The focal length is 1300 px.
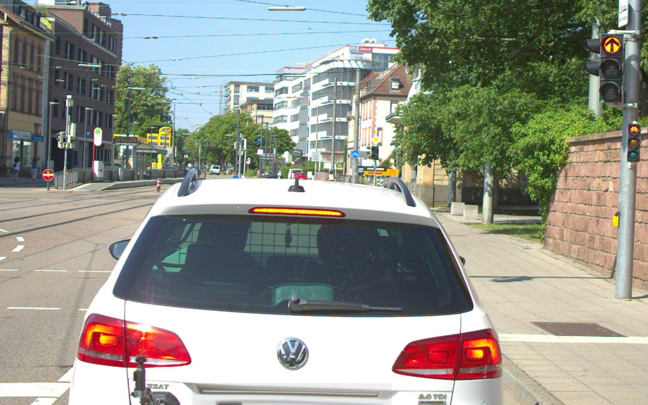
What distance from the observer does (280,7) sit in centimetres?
5874

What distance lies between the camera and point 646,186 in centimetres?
1539

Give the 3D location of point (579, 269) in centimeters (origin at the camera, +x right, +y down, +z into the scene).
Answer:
(391, 102, 1989)

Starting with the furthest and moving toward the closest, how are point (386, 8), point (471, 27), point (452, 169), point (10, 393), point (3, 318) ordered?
point (452, 169), point (386, 8), point (471, 27), point (3, 318), point (10, 393)

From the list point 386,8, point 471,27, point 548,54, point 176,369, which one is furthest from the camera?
point 548,54

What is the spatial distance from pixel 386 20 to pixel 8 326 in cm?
1835

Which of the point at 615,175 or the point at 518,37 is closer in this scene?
the point at 615,175

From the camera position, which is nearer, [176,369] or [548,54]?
[176,369]

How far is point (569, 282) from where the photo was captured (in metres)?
18.3

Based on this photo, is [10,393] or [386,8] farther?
[386,8]

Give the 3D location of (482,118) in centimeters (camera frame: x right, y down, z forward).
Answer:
(501, -263, 4112)

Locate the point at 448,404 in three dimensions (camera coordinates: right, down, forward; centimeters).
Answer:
(43, 70, 454)

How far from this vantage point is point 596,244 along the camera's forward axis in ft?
67.9

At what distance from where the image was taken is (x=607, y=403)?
8264mm

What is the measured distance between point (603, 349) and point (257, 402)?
6.84 meters

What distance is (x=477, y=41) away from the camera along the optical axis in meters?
30.4

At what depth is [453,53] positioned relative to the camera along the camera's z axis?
98.4 ft

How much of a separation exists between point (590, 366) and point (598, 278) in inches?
360

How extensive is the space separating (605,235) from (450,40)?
9.67 m

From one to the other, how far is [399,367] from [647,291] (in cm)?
1286

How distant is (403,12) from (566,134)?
728cm

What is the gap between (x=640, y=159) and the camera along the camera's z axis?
15.3 metres

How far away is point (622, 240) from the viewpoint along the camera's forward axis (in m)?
18.8
